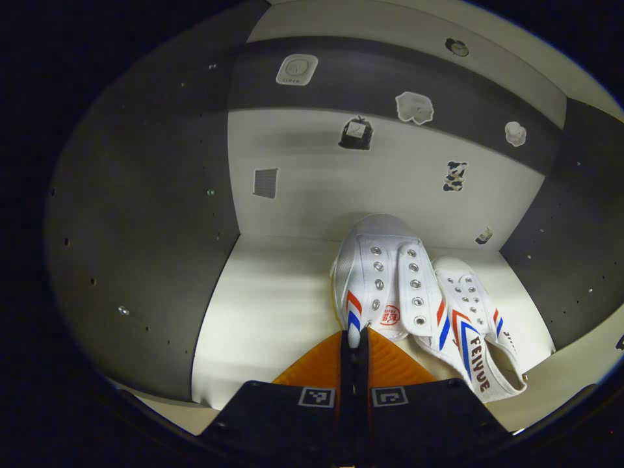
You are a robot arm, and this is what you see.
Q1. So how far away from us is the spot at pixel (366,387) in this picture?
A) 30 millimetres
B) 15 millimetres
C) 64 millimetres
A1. C

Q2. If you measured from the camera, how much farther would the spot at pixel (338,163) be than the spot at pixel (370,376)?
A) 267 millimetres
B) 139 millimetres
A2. B

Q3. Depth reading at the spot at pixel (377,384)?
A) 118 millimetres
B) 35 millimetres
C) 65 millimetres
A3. C

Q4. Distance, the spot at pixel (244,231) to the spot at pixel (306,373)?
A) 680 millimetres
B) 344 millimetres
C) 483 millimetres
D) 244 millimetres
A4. D

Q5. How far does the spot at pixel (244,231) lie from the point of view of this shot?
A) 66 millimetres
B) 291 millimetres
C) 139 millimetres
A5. B

